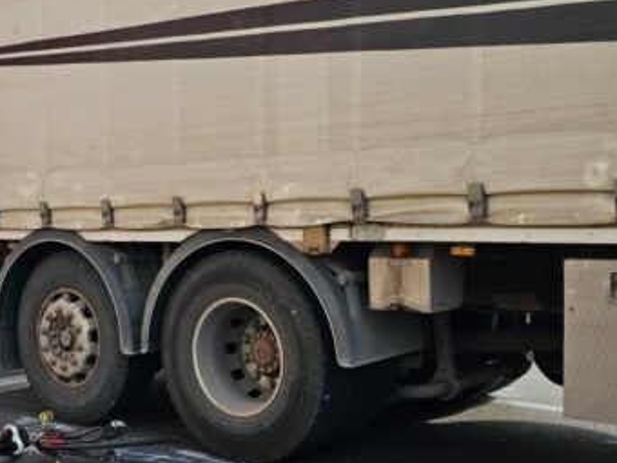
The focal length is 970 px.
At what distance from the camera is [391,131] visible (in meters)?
4.93

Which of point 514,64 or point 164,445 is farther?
point 164,445

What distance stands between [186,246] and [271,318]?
2.41 ft

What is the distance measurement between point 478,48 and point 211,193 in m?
1.78

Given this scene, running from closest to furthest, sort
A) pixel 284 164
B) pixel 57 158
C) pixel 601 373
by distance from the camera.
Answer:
pixel 601 373 < pixel 284 164 < pixel 57 158

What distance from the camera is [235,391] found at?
5.79 meters

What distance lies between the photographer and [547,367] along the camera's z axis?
20.5 feet

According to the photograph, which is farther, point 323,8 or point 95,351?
point 95,351

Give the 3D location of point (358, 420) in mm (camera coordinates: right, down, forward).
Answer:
(280, 1095, 5710)

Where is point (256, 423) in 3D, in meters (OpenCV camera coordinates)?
(-0.30, 1.10, 5.55)

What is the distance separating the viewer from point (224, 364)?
584 cm

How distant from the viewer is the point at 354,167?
5075 mm

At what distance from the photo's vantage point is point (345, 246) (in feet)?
17.5

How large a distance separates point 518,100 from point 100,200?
2.84 m

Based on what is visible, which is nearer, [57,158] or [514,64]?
[514,64]

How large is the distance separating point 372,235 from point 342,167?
393 mm

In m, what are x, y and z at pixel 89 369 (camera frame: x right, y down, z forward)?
(-1.50, 0.95, 6.53)

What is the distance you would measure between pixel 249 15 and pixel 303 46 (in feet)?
1.42

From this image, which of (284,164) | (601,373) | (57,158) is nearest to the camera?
(601,373)

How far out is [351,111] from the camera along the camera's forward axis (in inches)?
199

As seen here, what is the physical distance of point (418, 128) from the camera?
484cm

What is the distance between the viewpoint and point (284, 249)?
209 inches

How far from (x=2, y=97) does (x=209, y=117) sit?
2046 mm
